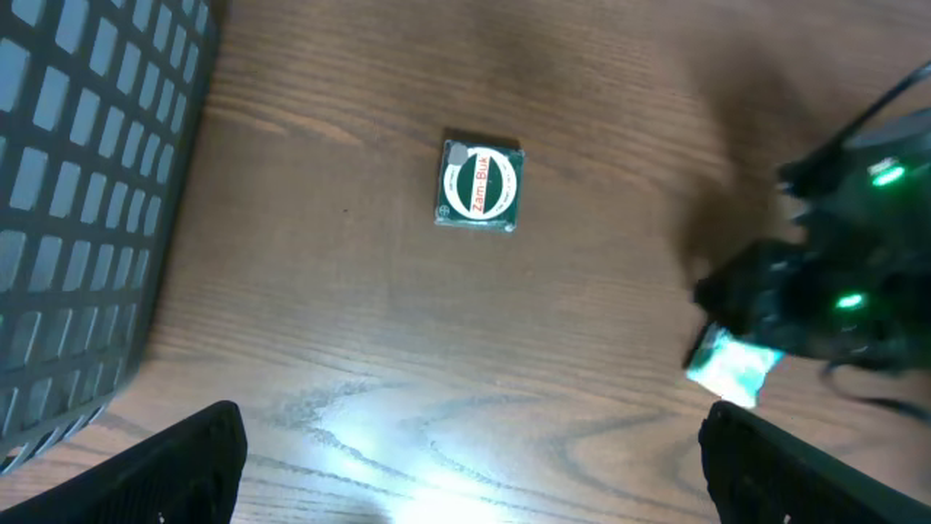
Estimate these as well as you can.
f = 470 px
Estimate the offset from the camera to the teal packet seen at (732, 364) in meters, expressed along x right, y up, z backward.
[0.203, -0.078, -0.362]
